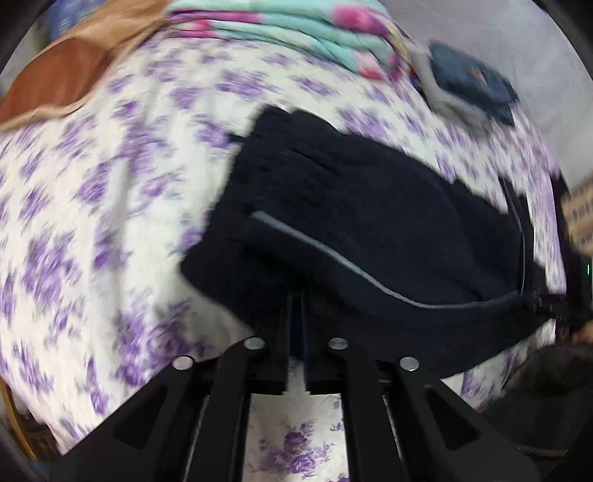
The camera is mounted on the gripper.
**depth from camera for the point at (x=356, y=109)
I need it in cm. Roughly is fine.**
Around 24 centimetres.

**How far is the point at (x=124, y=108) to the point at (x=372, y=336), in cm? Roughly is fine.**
Around 31 centimetres.

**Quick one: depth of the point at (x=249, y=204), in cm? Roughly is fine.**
Around 15 centimetres.

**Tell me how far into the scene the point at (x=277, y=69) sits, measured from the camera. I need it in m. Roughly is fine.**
Around 0.23 metres.

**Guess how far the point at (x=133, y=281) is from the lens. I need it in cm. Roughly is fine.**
Around 12 centimetres.

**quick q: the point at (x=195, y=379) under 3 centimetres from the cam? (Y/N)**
N.

